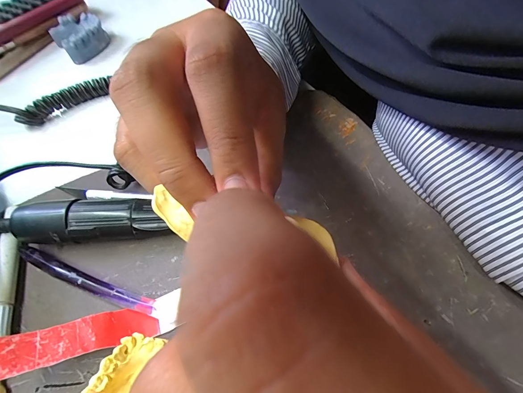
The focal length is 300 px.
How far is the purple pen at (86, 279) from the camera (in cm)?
17.8
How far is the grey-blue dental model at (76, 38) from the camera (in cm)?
33.9
